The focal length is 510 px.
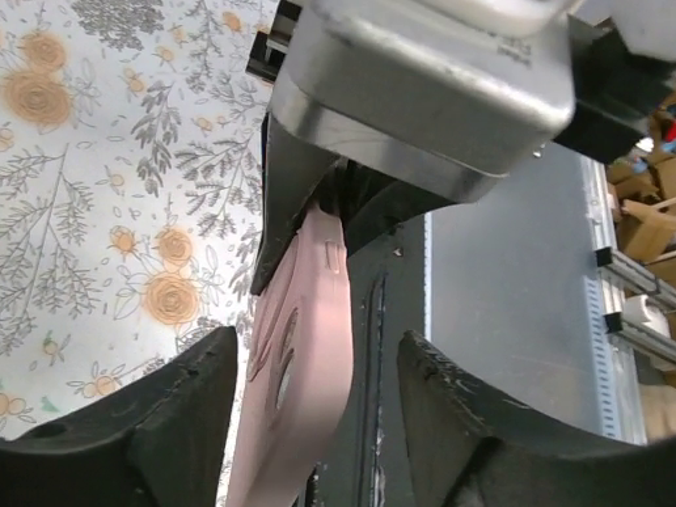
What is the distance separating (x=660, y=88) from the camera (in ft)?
0.259

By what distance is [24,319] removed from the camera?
0.311 metres

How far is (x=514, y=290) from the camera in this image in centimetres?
65.2

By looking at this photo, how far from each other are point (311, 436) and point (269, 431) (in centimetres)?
1.2

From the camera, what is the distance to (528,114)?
73 millimetres

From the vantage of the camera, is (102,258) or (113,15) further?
(113,15)

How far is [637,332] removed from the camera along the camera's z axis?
30.67 inches

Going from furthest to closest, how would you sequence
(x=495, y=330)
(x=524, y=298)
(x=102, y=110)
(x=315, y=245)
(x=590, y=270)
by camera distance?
1. (x=590, y=270)
2. (x=524, y=298)
3. (x=495, y=330)
4. (x=102, y=110)
5. (x=315, y=245)

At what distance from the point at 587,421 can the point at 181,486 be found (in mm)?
702

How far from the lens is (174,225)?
396mm

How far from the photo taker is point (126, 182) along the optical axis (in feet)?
1.255

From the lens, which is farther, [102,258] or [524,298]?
[524,298]

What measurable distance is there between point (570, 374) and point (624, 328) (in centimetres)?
15.2

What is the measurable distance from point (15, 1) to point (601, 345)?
796 mm

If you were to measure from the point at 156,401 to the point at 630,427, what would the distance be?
0.816 meters

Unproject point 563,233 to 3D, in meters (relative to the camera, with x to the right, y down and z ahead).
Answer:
(0.341, -0.029, 0.781)

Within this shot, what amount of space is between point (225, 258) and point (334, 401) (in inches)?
12.38

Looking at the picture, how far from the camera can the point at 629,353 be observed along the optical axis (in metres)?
0.794

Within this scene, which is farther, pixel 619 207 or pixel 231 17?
pixel 619 207

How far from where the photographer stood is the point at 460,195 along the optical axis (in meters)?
0.090

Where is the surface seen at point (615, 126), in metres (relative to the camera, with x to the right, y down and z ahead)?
(0.043, -0.020, 0.081)

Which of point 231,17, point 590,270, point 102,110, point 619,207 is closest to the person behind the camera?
point 102,110

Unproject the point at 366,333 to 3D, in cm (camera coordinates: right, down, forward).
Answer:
(2.6, 7.5, 48.0)
